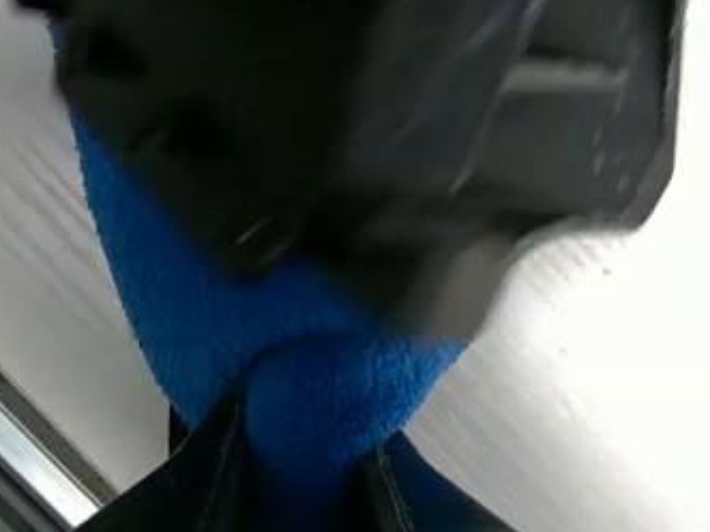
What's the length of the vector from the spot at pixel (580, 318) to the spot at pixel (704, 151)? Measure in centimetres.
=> About 3.7 centimetres.
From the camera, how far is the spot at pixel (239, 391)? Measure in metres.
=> About 0.113 metres from the camera.
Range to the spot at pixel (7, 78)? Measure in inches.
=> Around 5.9 inches.
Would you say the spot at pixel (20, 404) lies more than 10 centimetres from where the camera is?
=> yes
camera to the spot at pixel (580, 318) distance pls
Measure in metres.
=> Somewhere near 0.158 metres.
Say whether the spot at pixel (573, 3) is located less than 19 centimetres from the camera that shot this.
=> yes
